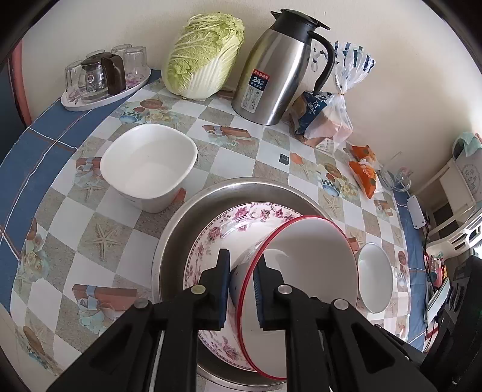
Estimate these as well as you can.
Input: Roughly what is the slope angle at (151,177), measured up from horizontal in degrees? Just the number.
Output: 3
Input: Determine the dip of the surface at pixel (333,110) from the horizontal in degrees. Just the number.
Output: 41
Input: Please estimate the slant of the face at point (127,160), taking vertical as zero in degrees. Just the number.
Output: 10
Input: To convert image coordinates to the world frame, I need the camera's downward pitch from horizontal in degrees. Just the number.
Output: 54
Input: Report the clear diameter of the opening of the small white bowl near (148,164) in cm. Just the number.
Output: 10.6
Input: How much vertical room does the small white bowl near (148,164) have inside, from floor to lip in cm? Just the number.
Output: 6.0
